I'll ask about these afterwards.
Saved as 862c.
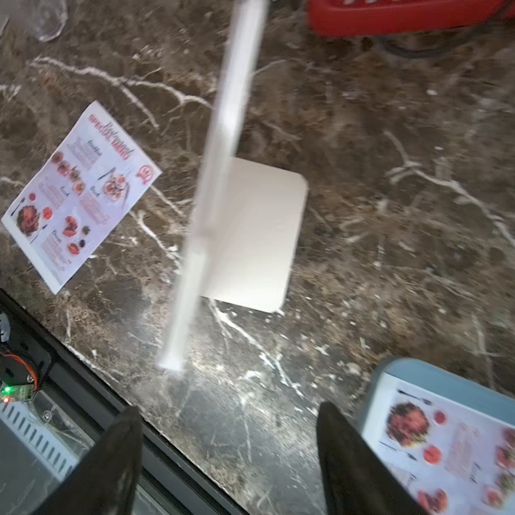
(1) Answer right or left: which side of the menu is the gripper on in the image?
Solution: right
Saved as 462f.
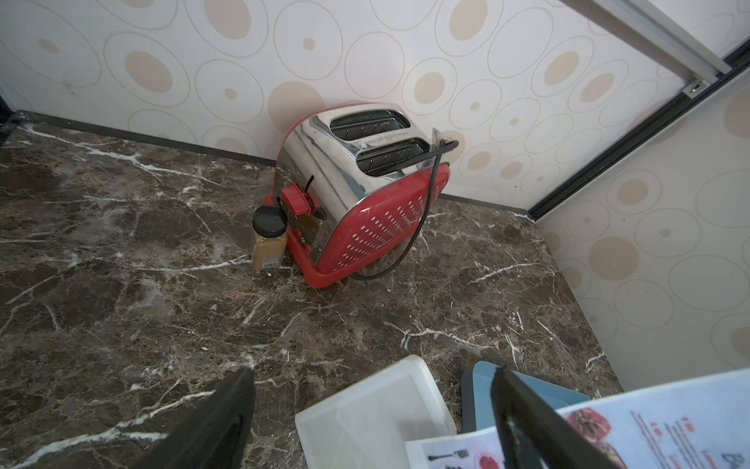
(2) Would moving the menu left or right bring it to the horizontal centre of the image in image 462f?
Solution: left
